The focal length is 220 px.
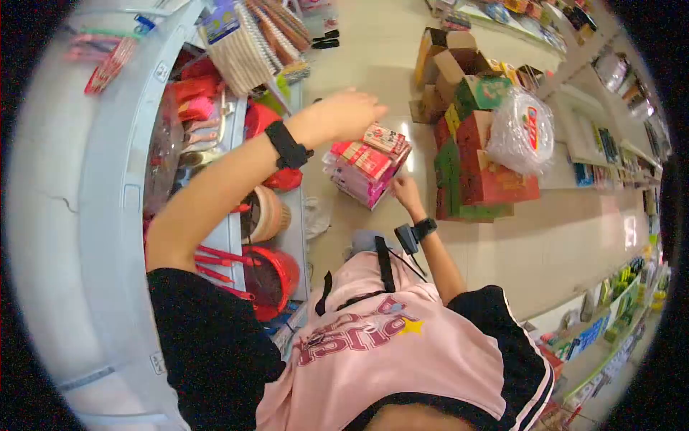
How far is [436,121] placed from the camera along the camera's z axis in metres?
1.186

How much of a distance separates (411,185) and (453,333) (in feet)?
1.225

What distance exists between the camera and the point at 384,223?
125.4cm

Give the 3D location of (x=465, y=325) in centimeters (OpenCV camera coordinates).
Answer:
(15.8, 14.7, 22.1)

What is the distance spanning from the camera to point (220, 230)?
0.539m

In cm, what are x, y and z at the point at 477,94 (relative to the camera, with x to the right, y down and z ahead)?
(60.0, -51.4, 73.5)

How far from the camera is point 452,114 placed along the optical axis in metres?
1.013

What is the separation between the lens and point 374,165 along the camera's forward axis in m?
0.891

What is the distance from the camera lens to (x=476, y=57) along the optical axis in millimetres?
753

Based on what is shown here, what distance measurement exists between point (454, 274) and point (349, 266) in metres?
0.287

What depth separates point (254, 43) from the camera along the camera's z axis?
437 mm

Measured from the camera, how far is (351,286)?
456mm

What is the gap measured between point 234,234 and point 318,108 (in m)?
0.475

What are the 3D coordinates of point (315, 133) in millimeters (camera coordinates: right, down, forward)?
(-29, -87, 234)

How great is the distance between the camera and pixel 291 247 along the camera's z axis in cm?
118.3
